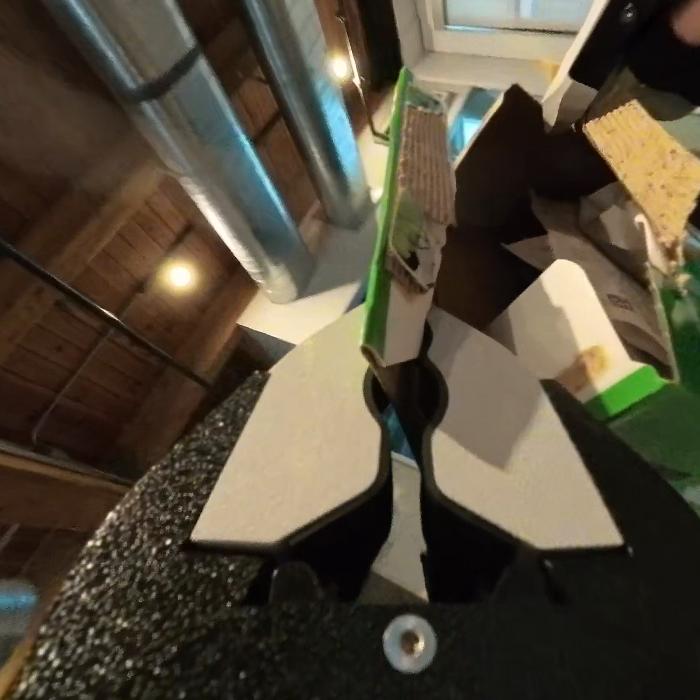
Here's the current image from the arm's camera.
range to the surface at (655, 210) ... 0.4ft
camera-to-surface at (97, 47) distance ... 6.1ft
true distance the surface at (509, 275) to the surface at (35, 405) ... 10.0ft
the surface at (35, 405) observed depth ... 8.8ft
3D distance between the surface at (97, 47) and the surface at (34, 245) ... 3.2ft
